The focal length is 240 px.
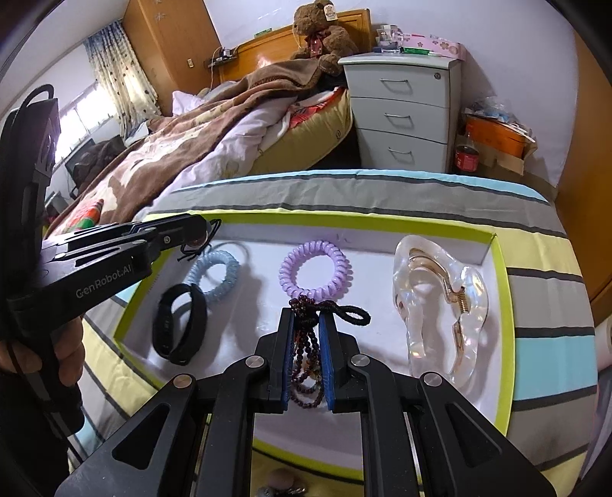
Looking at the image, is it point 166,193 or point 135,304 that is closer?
point 135,304

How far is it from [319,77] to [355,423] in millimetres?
1076

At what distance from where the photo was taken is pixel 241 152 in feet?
1.864

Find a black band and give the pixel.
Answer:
(178, 325)

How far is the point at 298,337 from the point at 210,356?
0.281 ft

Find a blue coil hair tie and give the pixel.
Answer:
[216, 275]

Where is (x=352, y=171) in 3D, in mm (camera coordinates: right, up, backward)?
(55, 97, -250)

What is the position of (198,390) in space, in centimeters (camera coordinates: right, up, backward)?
(-3.6, -4.5, -6.4)

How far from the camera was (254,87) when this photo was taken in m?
0.774

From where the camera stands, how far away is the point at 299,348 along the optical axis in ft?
0.359

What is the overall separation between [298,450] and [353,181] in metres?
0.243

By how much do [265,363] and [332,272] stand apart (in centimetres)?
10.8

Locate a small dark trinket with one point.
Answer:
(281,484)

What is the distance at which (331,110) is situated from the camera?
30.17 inches

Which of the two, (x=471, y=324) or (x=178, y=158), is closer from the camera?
(x=471, y=324)

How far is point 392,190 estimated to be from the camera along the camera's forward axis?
217 mm

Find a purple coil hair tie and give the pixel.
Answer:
(314, 268)

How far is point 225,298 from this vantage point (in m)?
0.182

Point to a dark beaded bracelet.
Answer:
[304, 367]

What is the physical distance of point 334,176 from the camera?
0.823ft

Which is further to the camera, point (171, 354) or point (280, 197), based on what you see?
point (280, 197)

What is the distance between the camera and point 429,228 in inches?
5.65
